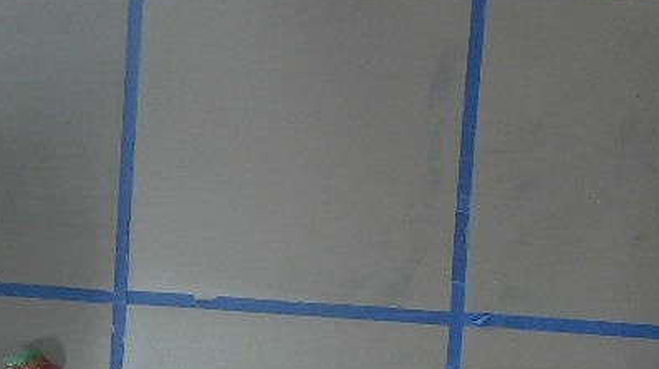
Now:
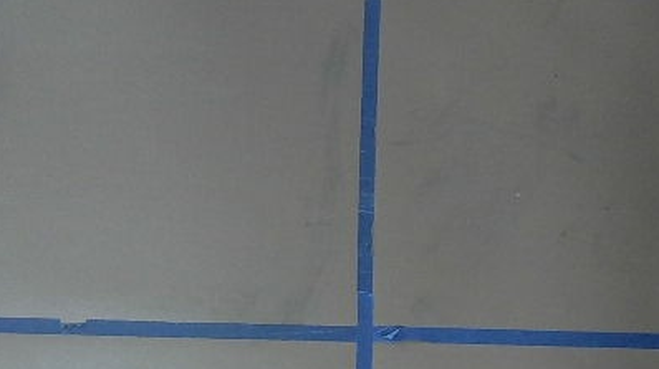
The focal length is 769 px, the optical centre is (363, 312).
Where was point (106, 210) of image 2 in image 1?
[237, 203]
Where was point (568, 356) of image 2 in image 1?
[638, 346]
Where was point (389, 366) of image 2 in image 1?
[477, 348]
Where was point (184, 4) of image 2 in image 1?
[312, 25]
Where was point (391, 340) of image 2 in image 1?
[479, 325]
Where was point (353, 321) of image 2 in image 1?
[446, 307]
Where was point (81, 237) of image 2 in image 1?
[215, 225]
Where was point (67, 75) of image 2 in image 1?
[208, 84]
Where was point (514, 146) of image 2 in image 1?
[597, 157]
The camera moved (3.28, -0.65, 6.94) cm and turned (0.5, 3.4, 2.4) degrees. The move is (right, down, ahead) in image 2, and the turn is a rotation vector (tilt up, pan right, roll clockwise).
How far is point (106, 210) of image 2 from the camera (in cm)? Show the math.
Match in image 1: (237, 203)
Lens distortion: small
Corrected for the turn = (237, 203) rotated by (-0.5, -3.4, -2.4) degrees = (185, 215)
Shift in x = 185 - 106 = 79 px
Pixels from centre = 185 - 363 = -178 px
Depth = (focal length × move right - pixels from centre × move ahead) / shift = (769 × 3.28 - (-178) × 6.94) / 79 = (2522.32 - (-1235.32)) / 79 = 3757.64 / 79 = 47.6 cm
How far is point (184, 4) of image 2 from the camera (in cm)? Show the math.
Match in image 1: (312, 25)
Lens distortion: small
Corrected for the turn = (312, 25) rotated by (-0.5, -3.4, -2.4) degrees = (254, 34)
Shift in x = 254 - 184 = 70 px
Pixels from centre = 254 - 363 = -109 px
Depth = (focal length × move right - pixels from centre × move ahead) / shift = (769 × 3.28 - (-109) × 6.94) / 70 = (2522.32 - (-756.46)) / 70 = 3278.78 / 70 = 46.8 cm
